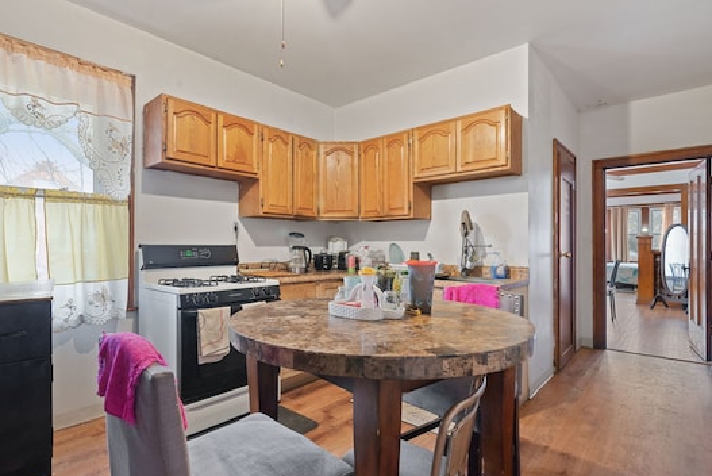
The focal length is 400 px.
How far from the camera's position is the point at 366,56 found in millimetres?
3357

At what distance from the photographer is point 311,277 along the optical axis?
10.8ft

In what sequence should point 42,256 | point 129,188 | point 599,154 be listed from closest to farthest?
point 42,256
point 129,188
point 599,154

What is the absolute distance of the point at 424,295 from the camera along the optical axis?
1.49 m

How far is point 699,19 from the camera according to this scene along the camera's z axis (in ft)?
9.86

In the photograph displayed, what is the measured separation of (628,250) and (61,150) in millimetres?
12301

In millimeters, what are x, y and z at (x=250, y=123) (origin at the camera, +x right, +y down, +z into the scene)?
(-869, -928, 3256)

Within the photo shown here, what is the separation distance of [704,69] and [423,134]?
253 centimetres

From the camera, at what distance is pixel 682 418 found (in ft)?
9.14

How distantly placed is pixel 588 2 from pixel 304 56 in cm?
198

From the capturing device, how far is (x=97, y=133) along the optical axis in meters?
2.52

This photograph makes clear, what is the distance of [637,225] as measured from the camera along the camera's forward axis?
10.8m

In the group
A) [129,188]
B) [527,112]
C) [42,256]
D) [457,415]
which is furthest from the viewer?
[527,112]

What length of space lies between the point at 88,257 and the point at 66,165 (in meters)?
0.58

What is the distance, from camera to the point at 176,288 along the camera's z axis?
240 cm

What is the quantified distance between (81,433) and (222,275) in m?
1.39

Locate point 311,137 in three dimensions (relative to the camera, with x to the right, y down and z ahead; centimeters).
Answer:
(-49, -106, 428)

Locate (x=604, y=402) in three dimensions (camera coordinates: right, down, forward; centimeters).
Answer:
(180, 120, 304)

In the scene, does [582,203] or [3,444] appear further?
[582,203]

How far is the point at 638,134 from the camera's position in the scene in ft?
14.7

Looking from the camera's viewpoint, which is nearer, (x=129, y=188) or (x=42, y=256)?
(x=42, y=256)

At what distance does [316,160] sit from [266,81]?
865 millimetres
